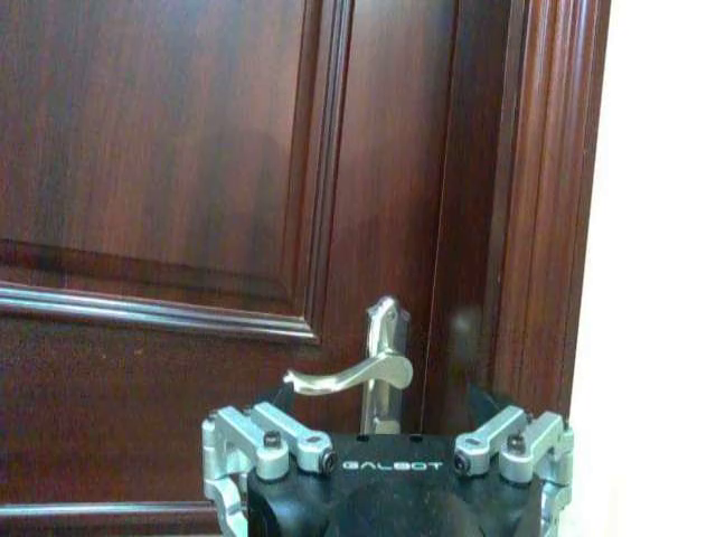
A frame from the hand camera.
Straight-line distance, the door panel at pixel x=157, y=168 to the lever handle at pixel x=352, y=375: 22 cm.
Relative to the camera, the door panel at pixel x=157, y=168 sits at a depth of 32 cm.
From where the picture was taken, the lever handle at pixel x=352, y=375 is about 32 cm away.
